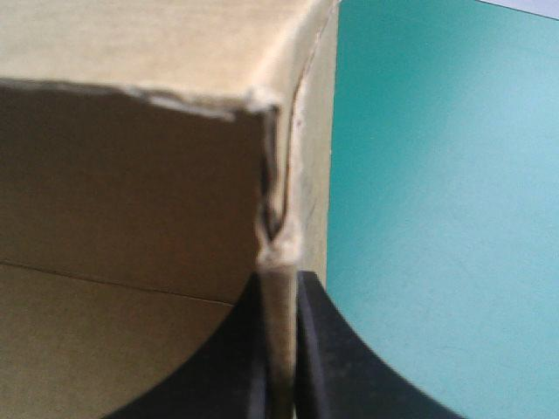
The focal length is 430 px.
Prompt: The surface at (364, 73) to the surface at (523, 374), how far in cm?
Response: 24.4

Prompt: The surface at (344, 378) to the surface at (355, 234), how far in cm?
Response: 20.8

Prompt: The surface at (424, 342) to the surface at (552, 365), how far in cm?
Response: 6.3

